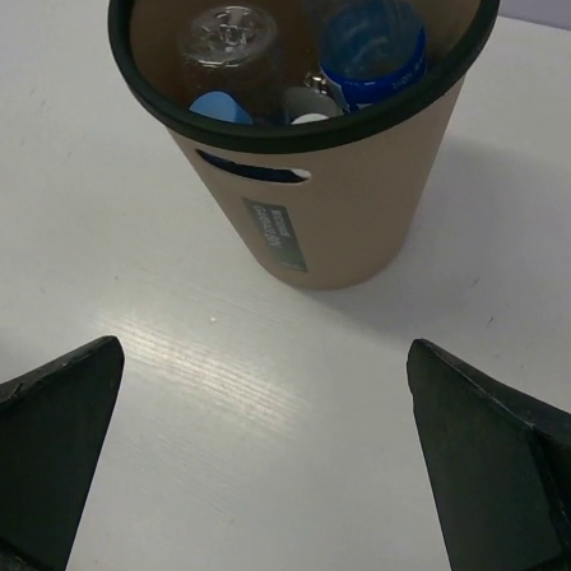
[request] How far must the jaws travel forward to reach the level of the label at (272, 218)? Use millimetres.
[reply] 144
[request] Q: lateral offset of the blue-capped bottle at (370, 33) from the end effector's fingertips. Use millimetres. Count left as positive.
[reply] -61
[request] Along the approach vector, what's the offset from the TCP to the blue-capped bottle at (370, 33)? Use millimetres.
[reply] 249
